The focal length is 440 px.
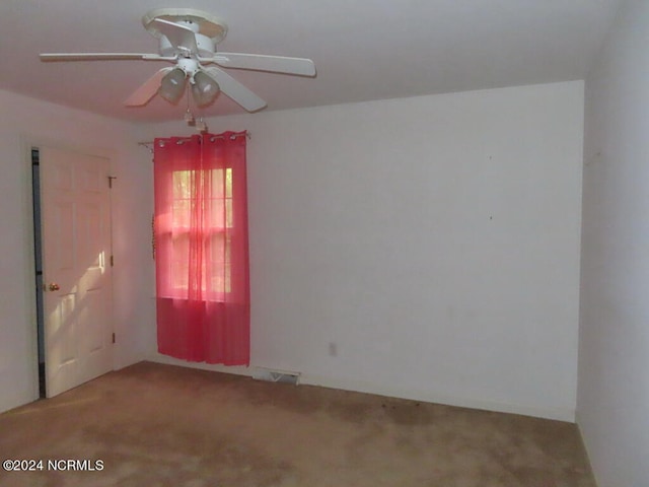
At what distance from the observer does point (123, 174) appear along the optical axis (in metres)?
4.30

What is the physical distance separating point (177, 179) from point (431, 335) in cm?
269

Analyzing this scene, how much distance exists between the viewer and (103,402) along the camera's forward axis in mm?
3494

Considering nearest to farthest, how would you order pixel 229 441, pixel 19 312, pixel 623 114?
pixel 623 114
pixel 229 441
pixel 19 312

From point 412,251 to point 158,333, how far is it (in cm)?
261

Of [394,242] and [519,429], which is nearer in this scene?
[519,429]

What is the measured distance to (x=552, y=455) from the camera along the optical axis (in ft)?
8.82

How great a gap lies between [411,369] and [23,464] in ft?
8.79

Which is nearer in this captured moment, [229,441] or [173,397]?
[229,441]

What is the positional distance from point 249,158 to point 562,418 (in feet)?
10.7

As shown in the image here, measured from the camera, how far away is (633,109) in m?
1.79

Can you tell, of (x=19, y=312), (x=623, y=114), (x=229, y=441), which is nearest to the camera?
(x=623, y=114)

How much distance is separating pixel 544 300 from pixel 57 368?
3.85 m

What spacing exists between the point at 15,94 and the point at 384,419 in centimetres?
366

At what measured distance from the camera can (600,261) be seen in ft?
7.89

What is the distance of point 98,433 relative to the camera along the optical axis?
2.98 m

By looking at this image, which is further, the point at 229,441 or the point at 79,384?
the point at 79,384

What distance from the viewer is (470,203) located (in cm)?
334

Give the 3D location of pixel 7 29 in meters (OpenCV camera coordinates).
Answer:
(-1.59, -1.07, 2.20)

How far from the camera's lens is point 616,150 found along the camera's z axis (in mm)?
2098

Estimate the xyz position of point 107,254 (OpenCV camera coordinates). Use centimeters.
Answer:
(-204, 10, 413)

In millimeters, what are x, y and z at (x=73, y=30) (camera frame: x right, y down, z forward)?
(-1264, -1070, 2215)

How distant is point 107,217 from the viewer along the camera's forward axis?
4.11 meters
